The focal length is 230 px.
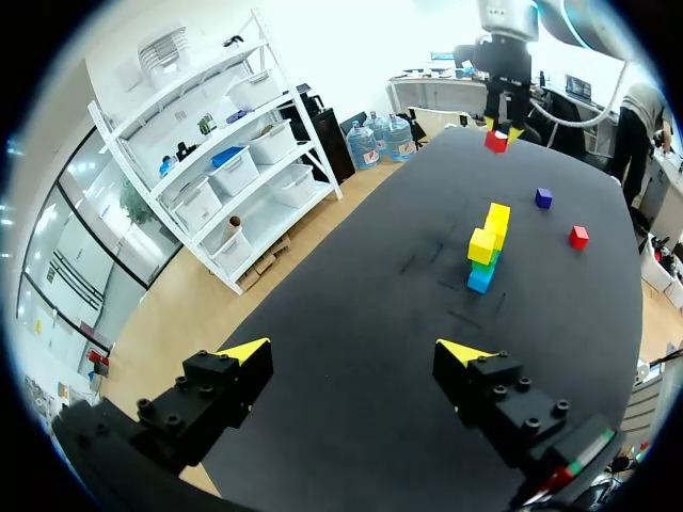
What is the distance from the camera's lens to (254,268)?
1.51 meters

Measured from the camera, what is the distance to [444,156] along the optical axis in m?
0.54

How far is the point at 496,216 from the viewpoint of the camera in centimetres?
25.5

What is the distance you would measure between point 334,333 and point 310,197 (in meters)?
1.45

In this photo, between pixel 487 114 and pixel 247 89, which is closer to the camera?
pixel 487 114

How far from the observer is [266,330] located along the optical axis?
35.6 centimetres

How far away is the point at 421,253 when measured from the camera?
0.36 metres

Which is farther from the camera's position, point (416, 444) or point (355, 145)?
point (355, 145)

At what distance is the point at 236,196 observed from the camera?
1.19m

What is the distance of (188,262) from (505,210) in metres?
2.65

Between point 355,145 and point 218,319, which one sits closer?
point 218,319

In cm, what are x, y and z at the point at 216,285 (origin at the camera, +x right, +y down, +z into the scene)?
(-111.4, 20.3, 160.1)

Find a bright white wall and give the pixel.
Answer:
[352, 44]

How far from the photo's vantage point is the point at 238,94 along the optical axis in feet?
3.18

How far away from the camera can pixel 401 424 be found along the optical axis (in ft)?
0.70

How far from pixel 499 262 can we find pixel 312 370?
0.33 m

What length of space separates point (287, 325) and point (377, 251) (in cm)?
20.2

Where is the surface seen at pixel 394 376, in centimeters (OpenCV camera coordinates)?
(5.5, 14.8, 25.8)
